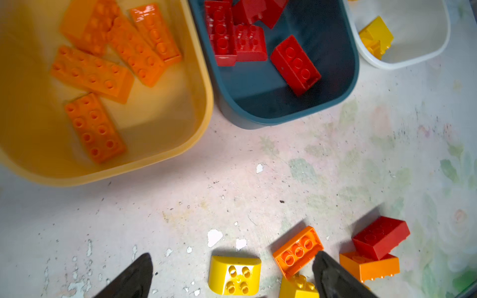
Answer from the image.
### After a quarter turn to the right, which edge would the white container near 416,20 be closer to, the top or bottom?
Bottom.

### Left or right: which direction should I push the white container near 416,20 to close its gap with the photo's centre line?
Left.

